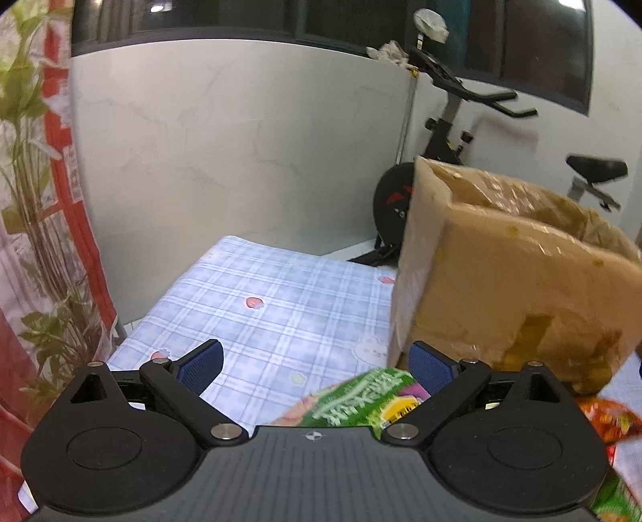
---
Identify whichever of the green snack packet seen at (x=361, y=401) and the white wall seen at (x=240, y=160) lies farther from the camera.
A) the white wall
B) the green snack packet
A)

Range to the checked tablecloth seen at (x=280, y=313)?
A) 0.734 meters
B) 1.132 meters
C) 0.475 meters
C)

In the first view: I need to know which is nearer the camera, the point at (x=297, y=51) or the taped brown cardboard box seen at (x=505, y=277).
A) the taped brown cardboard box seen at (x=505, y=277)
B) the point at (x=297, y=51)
A)

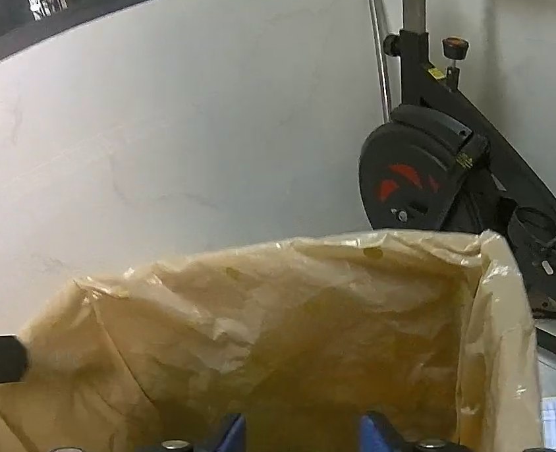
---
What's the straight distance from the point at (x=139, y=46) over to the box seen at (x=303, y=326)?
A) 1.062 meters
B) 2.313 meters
A)

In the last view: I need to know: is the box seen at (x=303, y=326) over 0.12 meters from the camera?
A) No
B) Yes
B)

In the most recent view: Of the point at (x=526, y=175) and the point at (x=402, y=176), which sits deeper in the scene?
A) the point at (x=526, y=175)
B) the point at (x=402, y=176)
B)

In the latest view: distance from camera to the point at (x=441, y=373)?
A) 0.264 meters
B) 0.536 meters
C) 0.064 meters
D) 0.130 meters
A)

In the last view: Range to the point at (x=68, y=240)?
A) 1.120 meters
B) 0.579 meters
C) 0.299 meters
A)

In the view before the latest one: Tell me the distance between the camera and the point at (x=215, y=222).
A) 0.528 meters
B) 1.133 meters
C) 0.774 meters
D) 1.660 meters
B)

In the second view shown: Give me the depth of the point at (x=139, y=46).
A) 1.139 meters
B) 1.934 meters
A)

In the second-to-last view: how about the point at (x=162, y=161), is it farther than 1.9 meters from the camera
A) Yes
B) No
B)

